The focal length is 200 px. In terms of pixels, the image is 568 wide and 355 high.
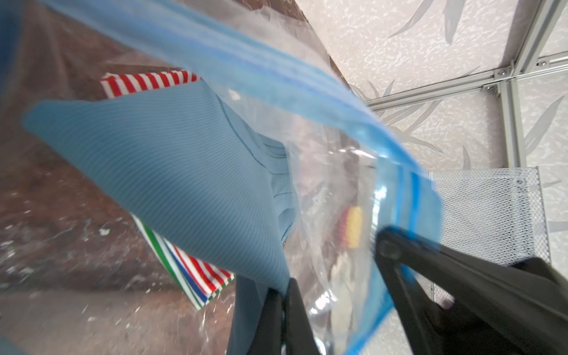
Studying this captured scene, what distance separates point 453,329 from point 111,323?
0.244 m

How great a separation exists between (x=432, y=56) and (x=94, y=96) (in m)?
0.697

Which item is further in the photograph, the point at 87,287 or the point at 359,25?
the point at 359,25

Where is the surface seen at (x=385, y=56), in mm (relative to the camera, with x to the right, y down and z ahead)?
(277, -305, 540)

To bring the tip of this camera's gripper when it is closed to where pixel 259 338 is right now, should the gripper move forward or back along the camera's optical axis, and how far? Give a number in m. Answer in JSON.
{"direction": "back", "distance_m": 0.033}

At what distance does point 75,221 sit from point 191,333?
0.510 ft

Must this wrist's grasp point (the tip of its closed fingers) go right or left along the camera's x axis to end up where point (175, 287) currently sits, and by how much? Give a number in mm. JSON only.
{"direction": "left", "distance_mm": 111}

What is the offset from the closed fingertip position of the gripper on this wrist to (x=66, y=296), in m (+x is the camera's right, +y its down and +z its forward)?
(-0.160, 0.032, 0.051)

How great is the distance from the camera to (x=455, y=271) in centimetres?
8.9

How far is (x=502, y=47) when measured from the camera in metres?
0.475

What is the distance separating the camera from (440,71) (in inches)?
22.23

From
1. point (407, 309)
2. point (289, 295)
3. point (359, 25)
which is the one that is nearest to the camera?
point (289, 295)

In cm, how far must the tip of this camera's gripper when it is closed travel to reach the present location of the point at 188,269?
14.8

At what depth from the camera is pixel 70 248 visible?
14.8 cm

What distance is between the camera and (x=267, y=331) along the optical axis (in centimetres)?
6.4

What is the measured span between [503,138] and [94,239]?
80.3cm

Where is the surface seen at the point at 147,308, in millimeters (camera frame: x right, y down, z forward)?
(-126, 115, 186)

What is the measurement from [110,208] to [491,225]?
733 millimetres

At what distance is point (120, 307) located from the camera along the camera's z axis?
171mm

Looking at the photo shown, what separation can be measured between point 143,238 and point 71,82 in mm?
130

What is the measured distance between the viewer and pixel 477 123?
0.551 meters

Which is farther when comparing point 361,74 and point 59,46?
point 361,74

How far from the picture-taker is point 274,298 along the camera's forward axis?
0.079 metres

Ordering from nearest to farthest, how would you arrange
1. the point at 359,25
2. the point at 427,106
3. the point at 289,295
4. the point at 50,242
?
the point at 289,295 < the point at 50,242 < the point at 359,25 < the point at 427,106

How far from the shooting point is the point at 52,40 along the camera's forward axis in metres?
0.144

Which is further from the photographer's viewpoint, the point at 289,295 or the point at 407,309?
the point at 407,309

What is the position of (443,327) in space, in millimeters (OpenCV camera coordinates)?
(87, 77, 108)
